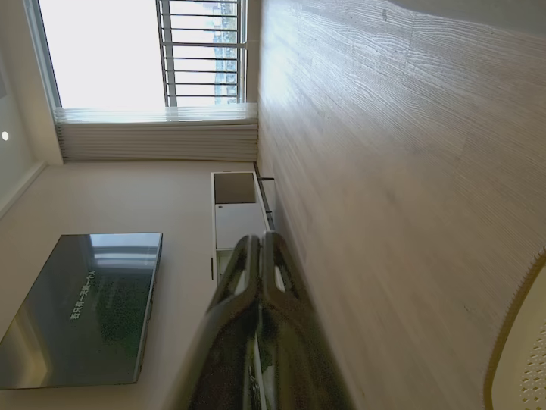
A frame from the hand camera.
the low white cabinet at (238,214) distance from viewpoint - 2.34 m
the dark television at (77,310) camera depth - 2.08 m
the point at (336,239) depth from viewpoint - 1.54 m
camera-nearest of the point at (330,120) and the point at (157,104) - The point at (330,120)
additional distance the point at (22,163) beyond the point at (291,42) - 1.37 m
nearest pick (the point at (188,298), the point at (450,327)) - The point at (450,327)
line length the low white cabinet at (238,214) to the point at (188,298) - 0.58 m
